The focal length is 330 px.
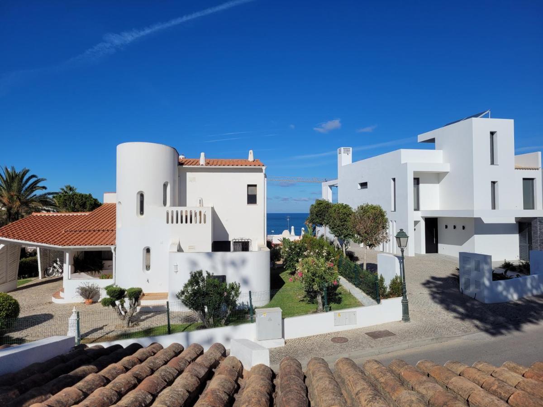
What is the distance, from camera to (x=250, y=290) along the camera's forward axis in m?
13.7

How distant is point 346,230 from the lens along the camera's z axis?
2116cm

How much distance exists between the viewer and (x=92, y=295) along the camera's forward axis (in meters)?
14.6

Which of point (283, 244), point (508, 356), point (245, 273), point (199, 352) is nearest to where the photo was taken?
point (199, 352)

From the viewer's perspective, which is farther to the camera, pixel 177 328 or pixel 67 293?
pixel 67 293

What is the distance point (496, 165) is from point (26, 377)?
25.3 metres

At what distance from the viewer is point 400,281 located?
523 inches

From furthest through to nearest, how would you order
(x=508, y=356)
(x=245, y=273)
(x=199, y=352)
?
(x=245, y=273) → (x=508, y=356) → (x=199, y=352)

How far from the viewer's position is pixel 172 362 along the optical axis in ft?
15.7

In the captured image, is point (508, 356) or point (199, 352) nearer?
point (199, 352)

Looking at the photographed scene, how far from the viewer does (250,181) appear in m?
19.0

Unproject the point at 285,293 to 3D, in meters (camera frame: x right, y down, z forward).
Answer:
(0.65, 4.14, 15.12)

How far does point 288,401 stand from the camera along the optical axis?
3295 mm

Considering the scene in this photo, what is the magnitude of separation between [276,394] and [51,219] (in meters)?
19.4

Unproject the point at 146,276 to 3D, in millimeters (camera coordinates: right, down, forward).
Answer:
(-5586, 3295, 14766)

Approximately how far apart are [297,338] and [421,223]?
17105 millimetres

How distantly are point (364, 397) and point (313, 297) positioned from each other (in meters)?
10.7

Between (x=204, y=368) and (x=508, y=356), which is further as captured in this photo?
(x=508, y=356)

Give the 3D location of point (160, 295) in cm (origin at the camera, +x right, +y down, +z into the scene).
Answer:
(-485, 402, 1445)

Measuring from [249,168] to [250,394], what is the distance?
52.1 ft

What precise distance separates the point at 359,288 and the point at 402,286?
8.91 feet

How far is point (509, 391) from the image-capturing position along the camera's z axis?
346cm

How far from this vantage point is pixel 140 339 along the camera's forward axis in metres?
8.89
